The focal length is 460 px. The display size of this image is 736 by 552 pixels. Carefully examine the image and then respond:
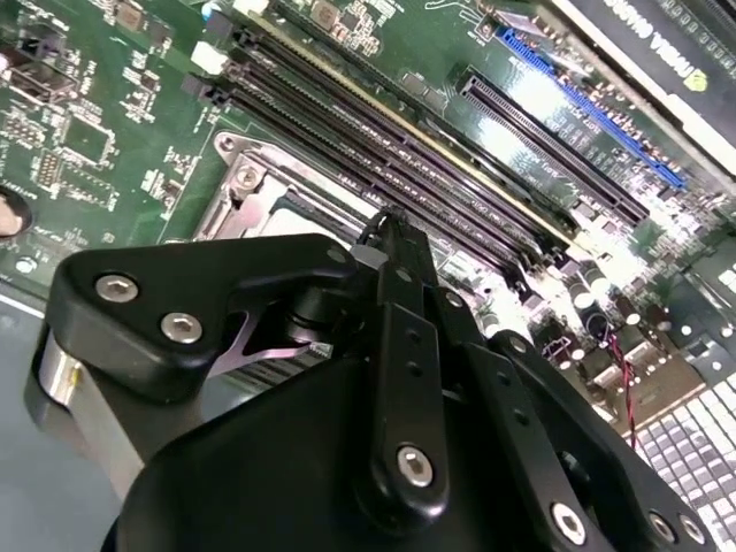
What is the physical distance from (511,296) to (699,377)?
0.276 ft

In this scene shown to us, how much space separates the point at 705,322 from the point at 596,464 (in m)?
0.141

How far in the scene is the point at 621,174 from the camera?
0.578 ft

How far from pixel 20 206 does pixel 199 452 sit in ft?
0.596

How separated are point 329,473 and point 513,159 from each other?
14.3 cm

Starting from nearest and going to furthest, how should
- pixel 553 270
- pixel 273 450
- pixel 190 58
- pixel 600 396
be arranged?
1. pixel 273 450
2. pixel 190 58
3. pixel 553 270
4. pixel 600 396

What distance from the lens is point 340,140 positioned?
16.9cm

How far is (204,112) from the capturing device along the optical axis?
0.167m

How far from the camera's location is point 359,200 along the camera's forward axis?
0.183m

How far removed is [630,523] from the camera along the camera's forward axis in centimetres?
7.9

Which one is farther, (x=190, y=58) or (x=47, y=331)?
(x=190, y=58)

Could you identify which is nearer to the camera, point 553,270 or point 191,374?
point 191,374

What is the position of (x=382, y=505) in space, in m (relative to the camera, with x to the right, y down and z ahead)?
(0.002, 0.031, 0.060)

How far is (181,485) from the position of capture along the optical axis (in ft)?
0.182

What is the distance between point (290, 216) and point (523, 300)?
0.101 m

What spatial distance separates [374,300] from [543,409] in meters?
0.047

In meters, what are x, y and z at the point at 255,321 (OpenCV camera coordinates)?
(-0.025, 0.011, 0.101)

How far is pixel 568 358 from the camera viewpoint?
0.711 ft

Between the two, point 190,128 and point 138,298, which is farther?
point 190,128

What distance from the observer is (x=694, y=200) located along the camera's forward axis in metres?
0.182

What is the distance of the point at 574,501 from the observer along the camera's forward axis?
7.1 cm

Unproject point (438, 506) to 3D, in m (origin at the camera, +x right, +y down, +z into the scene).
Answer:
(0.010, 0.032, 0.061)

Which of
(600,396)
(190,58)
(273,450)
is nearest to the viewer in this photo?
(273,450)
